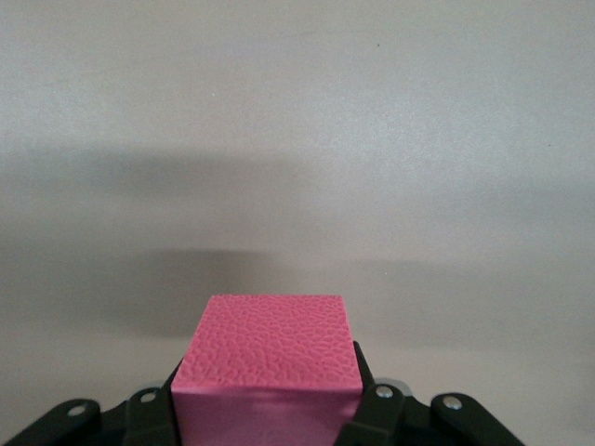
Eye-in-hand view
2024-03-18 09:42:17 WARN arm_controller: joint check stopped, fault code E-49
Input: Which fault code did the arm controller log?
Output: E-49
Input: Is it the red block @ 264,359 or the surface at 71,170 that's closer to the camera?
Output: The red block @ 264,359
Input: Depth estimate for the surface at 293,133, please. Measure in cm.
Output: 25.9cm
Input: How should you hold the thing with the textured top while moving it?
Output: Grip opposite sides firmly but gently
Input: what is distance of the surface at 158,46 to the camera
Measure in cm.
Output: 24.5cm
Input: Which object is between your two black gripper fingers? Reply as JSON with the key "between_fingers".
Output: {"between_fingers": "pink block"}
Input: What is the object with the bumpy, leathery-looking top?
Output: A pink block
